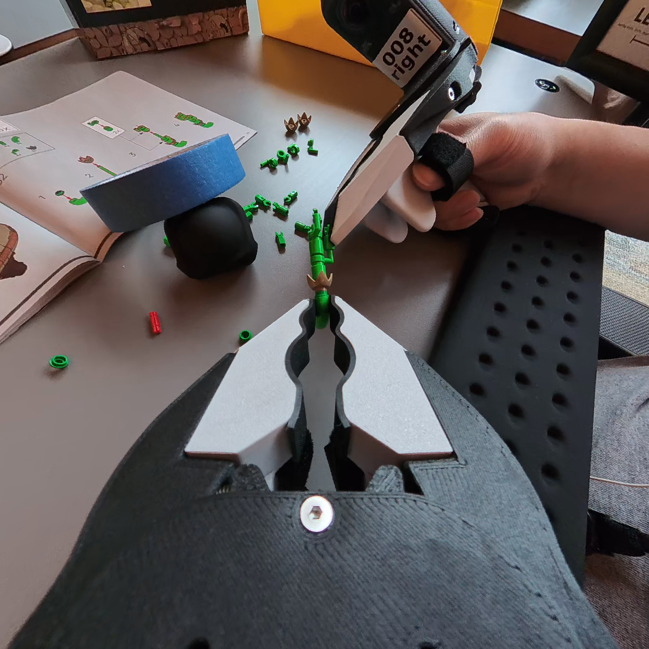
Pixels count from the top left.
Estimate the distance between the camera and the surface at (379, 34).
18.3 cm.
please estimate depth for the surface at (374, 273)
21.3 cm.
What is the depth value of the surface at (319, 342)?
18.4 cm.
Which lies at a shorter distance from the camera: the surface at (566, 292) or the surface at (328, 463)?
The surface at (328, 463).
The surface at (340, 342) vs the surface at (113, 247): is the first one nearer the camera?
Yes.
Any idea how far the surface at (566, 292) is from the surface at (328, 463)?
20.7 cm.
